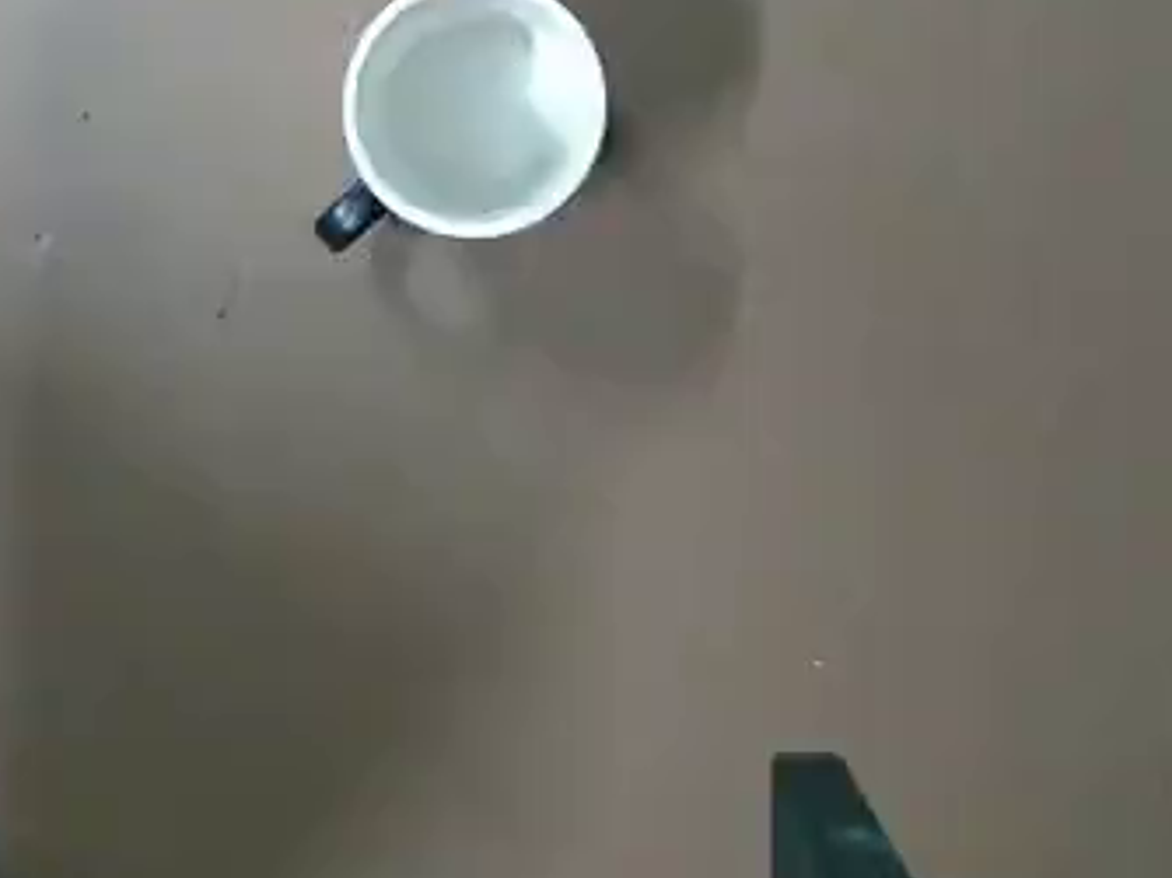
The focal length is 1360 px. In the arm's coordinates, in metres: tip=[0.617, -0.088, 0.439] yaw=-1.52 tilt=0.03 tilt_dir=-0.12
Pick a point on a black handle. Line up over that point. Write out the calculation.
Black handle: at (358, 211)
Going straight down, the gripper lands at: (438, 337)
Offset right in the picture ≈ -0.028 m
Offset up in the picture ≈ 0.056 m
Picture right, in the arm's axes = (cos(yaw), sin(yaw)) = (cos(-1.52), sin(-1.52)) = (0.051, -0.999)
Picture up, in the arm's axes = (-sin(yaw), cos(yaw)) = (0.999, 0.051)
Move = offset right × picture right + offset up × picture up = -0.028 × (0.051, -0.999) + 0.056 × (0.999, 0.051) = (0.055, 0.031) m
Target = tip + move = (0.617, -0.088) + (0.055, 0.031) = (0.672, -0.057) m
Distance to move = √(0.055² + 0.031²) = 0.063 m
Lined up before the move (within 0.02 m)? 0.063 ≥ 0.02, so no
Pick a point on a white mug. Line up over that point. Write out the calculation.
White mug: at (474, 78)
Going straight down, the gripper lands at: (438, 337)
Offset right in the picture ≈ 0.017 m
Offset up in the picture ≈ 0.110 m
Picture right, in the arm's axes = (cos(yaw), sin(yaw)) = (cos(-1.52), sin(-1.52)) = (0.051, -0.999)
Picture up, in the arm's axes = (-sin(yaw), cos(yaw)) = (0.999, 0.051)
Move = offset right × picture right + offset up × picture up = 0.017 × (0.051, -0.999) + 0.110 × (0.999, 0.051) = (0.111, -0.011) m
Target = tip + move = (0.617, -0.088) + (0.111, -0.011) = (0.728, -0.099) m
Distance to move = √(0.111² + (-0.011)²) = 0.112 m
Lined up before the move (within 0.02 m)? 0.112 ≥ 0.02, so no
